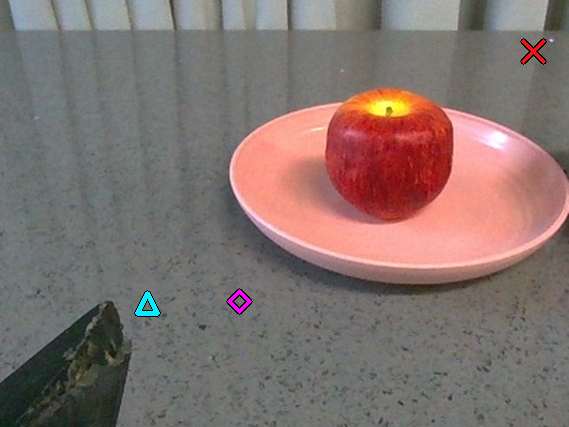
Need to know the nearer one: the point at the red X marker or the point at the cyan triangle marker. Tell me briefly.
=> The closer one is the point at the cyan triangle marker.
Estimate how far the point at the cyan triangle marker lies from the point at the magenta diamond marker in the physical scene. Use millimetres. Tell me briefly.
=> It's about 44 mm.
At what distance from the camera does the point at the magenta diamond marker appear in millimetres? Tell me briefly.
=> It's about 285 mm away.
